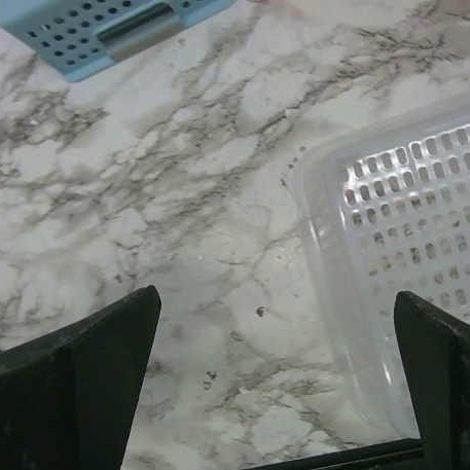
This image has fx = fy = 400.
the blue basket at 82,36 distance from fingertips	37.1cm
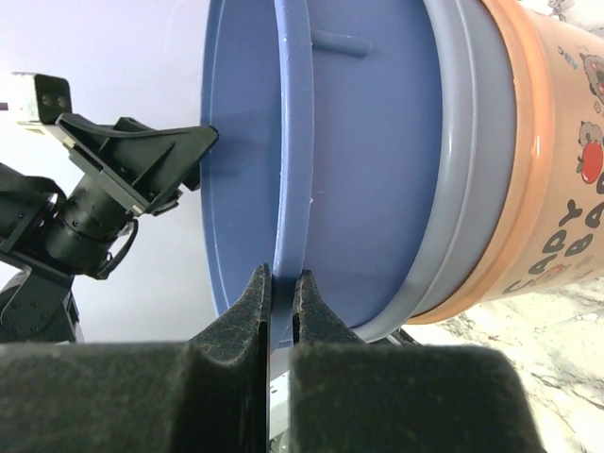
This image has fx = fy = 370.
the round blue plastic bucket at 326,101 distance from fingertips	7.0cm
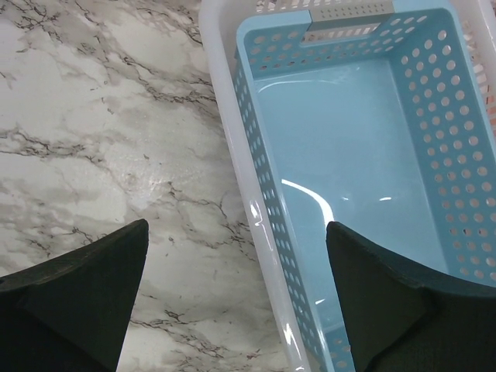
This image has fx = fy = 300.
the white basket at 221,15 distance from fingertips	15.9cm
